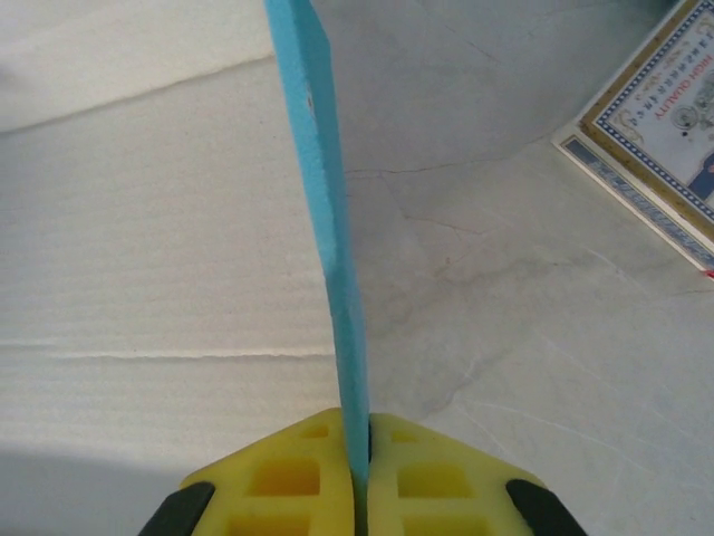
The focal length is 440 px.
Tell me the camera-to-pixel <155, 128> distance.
Relative to the camera, pixel <155, 128> sits at a depth of 15.7 cm.

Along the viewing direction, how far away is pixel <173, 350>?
From where the picture was taken, pixel <173, 350> is about 15.4 cm away.

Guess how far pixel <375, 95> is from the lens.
From the lens, pixel <375, 95> is about 15.4 cm away.

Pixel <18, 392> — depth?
Pixel <18, 392> is at a depth of 15.6 cm.

